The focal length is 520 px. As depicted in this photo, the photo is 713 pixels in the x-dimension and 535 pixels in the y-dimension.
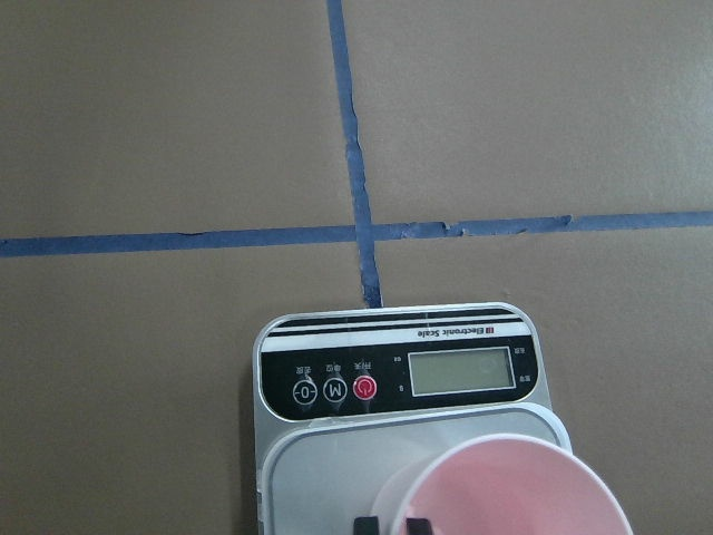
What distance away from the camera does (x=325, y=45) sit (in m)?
0.332

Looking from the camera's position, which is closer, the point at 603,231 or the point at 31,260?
the point at 31,260

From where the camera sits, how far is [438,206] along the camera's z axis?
0.312 metres

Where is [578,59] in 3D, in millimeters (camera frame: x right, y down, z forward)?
(155, -148, 362)

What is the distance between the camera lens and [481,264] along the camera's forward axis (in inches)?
12.02

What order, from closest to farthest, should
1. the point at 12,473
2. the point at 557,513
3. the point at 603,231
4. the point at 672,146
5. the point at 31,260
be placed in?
the point at 557,513 → the point at 12,473 → the point at 31,260 → the point at 603,231 → the point at 672,146

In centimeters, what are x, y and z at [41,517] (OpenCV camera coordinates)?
(-14.4, 11.3, 23.5)

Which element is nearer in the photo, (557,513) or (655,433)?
(557,513)

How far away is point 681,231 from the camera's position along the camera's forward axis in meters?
0.335

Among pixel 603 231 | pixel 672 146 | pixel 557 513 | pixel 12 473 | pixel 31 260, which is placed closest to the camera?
pixel 557 513

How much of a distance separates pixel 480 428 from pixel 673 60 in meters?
0.312

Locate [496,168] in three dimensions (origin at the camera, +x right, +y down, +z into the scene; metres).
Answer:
(0.087, -0.064, 0.326)

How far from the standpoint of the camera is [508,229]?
31.5cm

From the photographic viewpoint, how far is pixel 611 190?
0.335 meters

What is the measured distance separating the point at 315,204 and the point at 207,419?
130 millimetres

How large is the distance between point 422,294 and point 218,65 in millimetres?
186

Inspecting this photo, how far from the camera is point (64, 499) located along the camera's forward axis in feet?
0.782

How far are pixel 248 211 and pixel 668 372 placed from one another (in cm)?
26.3

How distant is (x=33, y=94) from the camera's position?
29.2 cm

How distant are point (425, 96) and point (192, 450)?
248mm

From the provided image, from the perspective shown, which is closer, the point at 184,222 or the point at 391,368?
the point at 391,368

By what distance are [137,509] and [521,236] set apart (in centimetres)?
25.3

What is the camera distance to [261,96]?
0.314m
